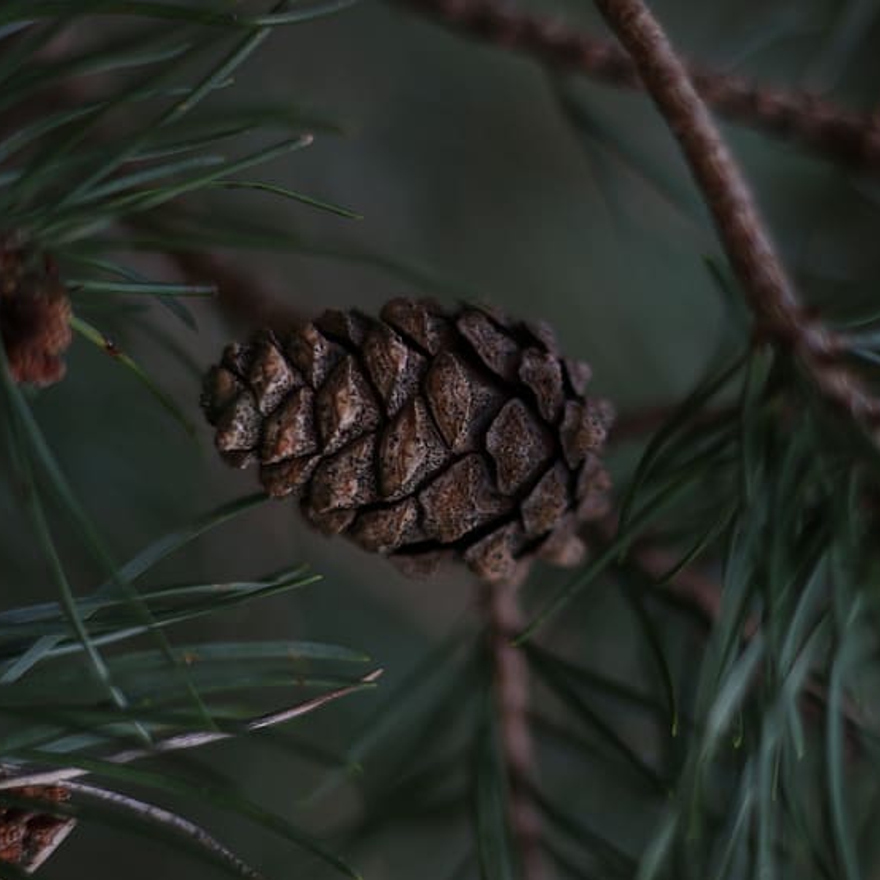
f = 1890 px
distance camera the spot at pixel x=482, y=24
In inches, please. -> 11.4 in.
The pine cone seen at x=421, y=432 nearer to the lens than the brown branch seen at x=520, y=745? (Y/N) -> Y.
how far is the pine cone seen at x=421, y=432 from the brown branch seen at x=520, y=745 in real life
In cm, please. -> 7.2 cm.
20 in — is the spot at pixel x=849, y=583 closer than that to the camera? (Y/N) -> Y.
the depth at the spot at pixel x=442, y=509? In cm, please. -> 21.8 cm.
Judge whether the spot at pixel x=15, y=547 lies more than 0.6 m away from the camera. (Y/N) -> N.
